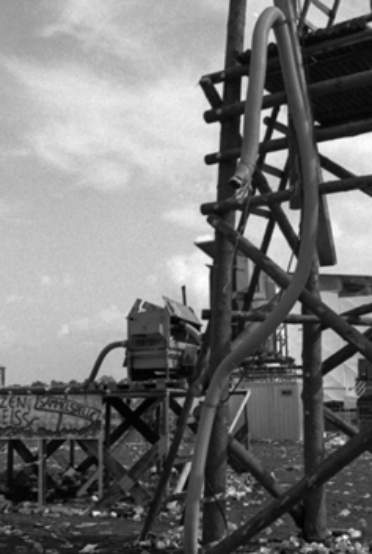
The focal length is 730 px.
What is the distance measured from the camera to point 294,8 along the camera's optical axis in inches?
259

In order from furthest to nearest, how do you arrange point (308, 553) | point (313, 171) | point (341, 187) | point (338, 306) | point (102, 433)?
point (338, 306)
point (102, 433)
point (308, 553)
point (341, 187)
point (313, 171)

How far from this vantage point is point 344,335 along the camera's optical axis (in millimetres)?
6093

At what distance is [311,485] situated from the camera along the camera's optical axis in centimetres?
594

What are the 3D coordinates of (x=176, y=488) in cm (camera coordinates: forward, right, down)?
(1299, -15, 373)

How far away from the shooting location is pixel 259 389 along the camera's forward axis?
3028cm

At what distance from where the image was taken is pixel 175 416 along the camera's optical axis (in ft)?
56.1

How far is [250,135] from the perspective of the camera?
4927 mm

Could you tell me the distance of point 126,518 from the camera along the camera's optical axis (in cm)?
1194

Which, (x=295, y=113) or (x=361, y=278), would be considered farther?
(x=361, y=278)

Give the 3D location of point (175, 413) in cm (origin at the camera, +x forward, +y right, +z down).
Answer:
(1580, -22, 292)

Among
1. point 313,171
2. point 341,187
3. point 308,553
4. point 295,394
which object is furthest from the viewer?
point 295,394

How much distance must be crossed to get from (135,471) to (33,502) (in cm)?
214

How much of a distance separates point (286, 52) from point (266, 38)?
1.01 feet

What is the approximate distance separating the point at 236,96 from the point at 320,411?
3564 millimetres

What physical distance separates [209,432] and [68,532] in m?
5.68

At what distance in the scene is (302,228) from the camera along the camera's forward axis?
4916mm

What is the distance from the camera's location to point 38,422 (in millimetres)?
13610

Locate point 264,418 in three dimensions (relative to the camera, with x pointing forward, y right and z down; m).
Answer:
(29.52, 3.20, 5.72)

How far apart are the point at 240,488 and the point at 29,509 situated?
3.86 metres

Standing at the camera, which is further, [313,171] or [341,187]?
[341,187]

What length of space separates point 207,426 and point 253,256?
1737 mm

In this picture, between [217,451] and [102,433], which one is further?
[102,433]
